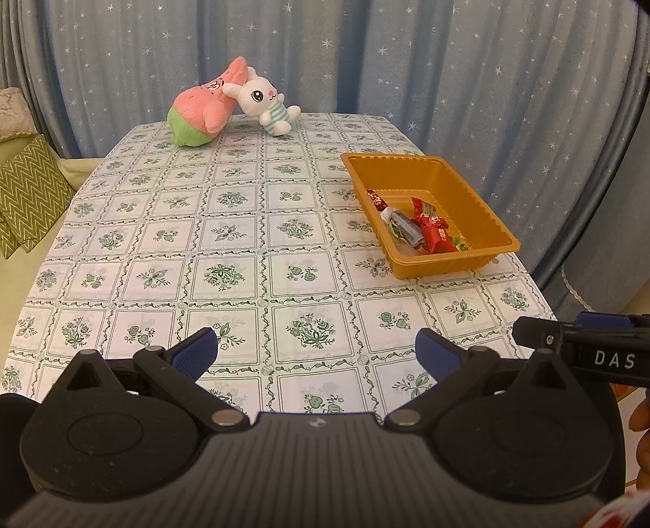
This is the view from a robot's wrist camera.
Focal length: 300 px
Is it the case that point (x=83, y=128) is closer to the camera than the worktop at (x=244, y=260)?
No
Work out whether point (x=284, y=374) or point (x=277, y=266) is the more distant one.
It would be point (x=277, y=266).
How much more remote from the camera is point (x=531, y=247) than point (x=389, y=109) in cm?
About 26.3 cm further away.
Estimate the distance between the camera and point (x=357, y=142). Use cm.
Point (x=357, y=142) sits about 70.4 cm away.
Along the viewing direction, how far away is point (x=198, y=302) in cm?
I'd say 34.7 cm.
Please compute the straight-line distance between point (x=357, y=142) and the worktop at (x=244, y=260). Use cm.
Just about 46.0 cm.
How far is it from point (x=389, y=109) over to point (x=83, y=128) in cm?
Best guess: 131.1 cm.
